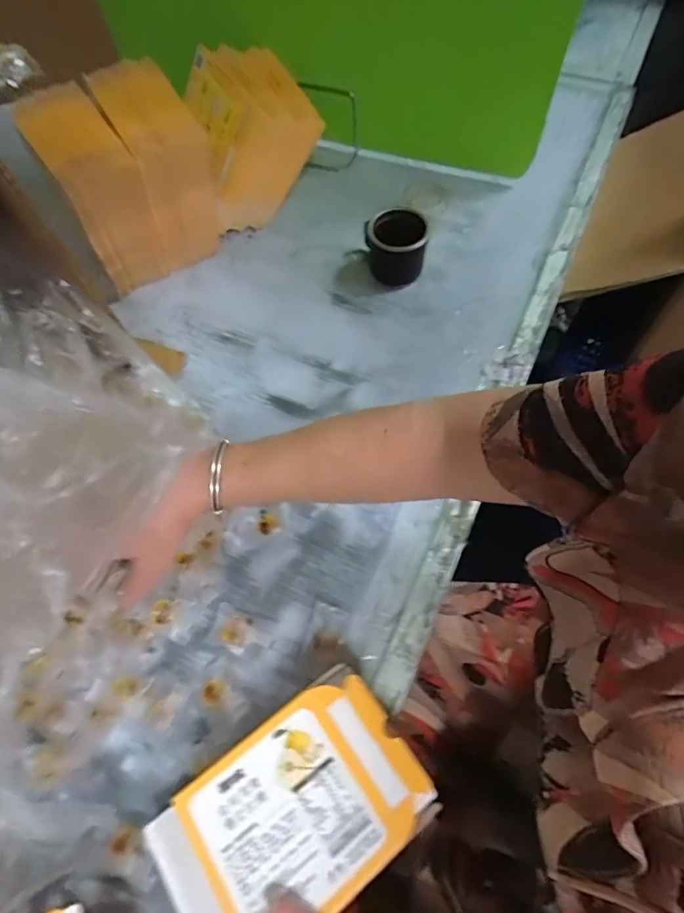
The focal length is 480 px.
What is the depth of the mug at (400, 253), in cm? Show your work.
Opposite edges: (396, 208), (396, 288)
Actual span ≈ 9.0 cm
Apparent span = 288 - 208 = 80 px
Distance from the camera = focal length * actual span / apparent span = 480 * 9.0 / 80 = 54.0 cm
